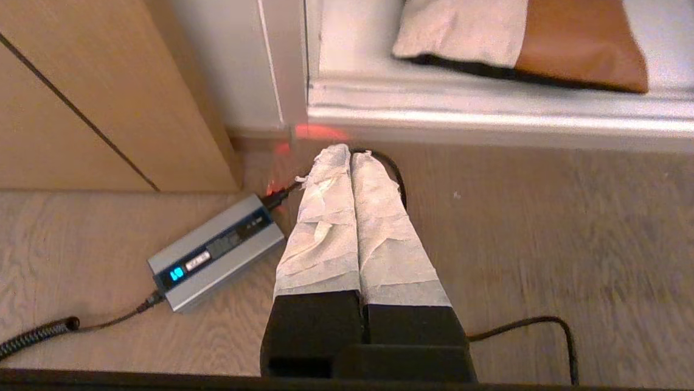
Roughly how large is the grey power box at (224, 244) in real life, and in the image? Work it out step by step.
True size ≈ 21.0 cm
Edge pixels: (159, 288), (269, 214)
Apparent size = sqrt((269 - 159)^2 + (288 - 214)^2) = 133 px
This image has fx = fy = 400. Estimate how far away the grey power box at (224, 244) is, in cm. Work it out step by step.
Depth = focal length * true size / apparent size = 400 * 21.0 / 133 = 63.2 cm
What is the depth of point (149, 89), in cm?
43.7
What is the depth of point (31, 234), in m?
0.726
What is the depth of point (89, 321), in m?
0.664
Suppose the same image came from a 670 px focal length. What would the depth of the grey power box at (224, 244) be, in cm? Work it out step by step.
Depth = focal length * true size / apparent size = 670 * 21.0 / 133 = 105.8 cm
